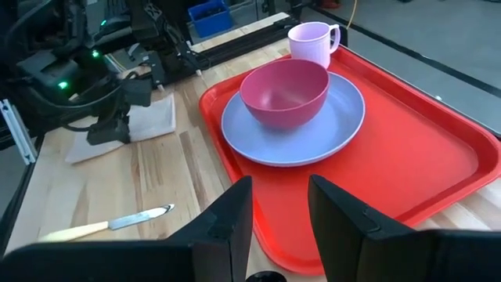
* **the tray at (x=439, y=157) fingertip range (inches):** 14
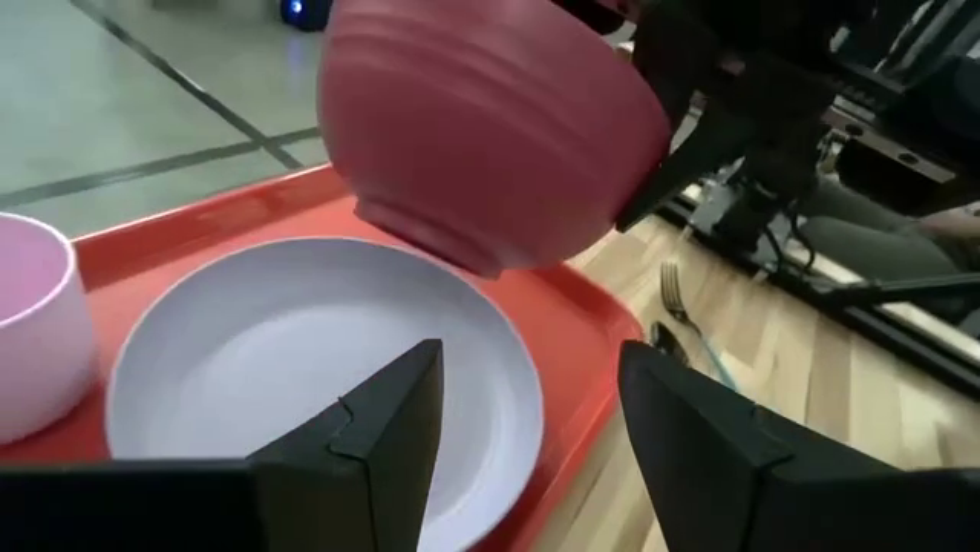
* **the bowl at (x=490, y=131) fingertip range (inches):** 3
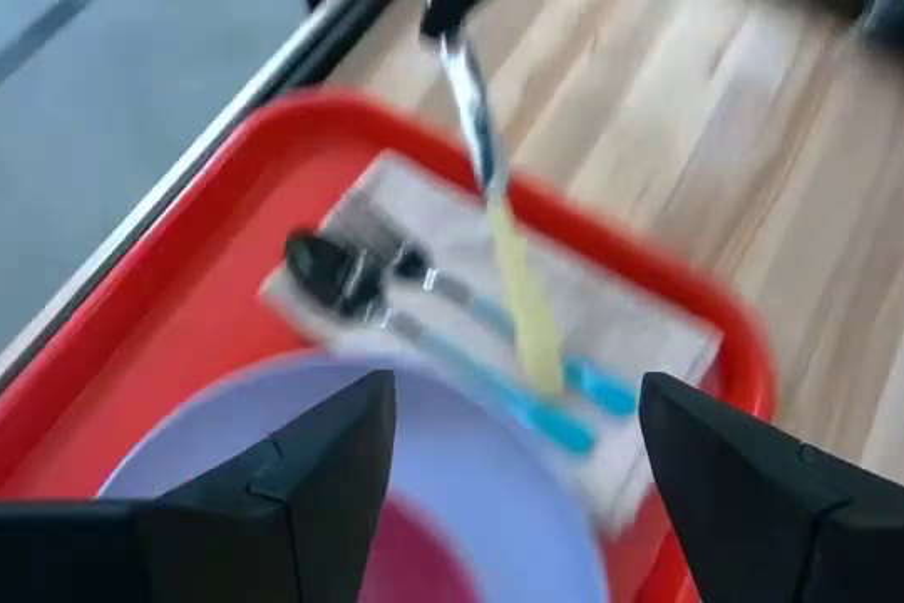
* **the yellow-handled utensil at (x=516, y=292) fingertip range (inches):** 7
